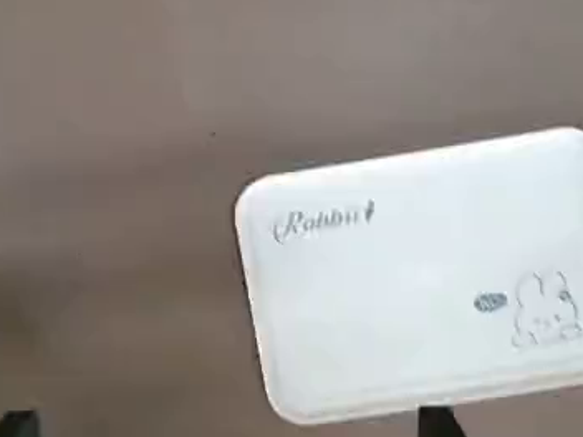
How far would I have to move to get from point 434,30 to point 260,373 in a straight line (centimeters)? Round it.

about 33 cm

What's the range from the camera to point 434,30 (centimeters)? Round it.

about 51 cm

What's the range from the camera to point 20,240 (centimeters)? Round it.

about 54 cm

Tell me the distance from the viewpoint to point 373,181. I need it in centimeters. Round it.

about 54 cm

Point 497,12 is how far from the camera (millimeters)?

about 512 mm

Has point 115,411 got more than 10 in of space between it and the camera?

yep

